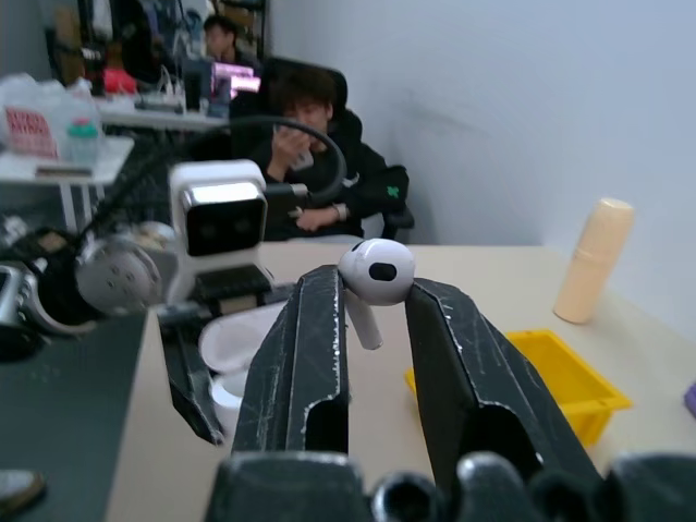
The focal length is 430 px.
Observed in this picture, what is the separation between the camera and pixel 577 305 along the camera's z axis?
64.8 cm

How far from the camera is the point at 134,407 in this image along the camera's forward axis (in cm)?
39.6

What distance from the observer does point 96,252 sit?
29.6 centimetres

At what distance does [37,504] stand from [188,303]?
1120 millimetres

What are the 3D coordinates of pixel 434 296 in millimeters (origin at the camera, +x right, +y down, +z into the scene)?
(16, 7, 82)

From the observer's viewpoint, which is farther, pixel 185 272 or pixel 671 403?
pixel 671 403

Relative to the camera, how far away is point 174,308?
220 millimetres

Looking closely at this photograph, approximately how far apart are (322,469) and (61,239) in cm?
35.2

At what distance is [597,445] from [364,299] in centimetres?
44.0

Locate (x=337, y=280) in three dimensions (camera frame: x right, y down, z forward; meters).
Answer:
(-0.002, 0.004, 0.088)

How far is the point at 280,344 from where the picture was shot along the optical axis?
0.07 meters

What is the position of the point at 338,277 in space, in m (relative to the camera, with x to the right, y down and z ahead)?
(-0.002, 0.003, 0.091)

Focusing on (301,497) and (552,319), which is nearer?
(301,497)

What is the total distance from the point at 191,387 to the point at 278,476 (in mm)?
163

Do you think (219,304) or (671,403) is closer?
(219,304)

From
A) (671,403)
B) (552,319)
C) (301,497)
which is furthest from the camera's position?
(552,319)

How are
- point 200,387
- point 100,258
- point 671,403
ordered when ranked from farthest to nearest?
point 671,403 > point 100,258 > point 200,387

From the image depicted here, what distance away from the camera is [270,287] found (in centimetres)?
24.3

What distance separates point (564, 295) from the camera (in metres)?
0.66

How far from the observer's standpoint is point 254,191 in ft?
0.70

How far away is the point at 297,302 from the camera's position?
0.251 ft

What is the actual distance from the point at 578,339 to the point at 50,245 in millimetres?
634

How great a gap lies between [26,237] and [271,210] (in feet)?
0.72
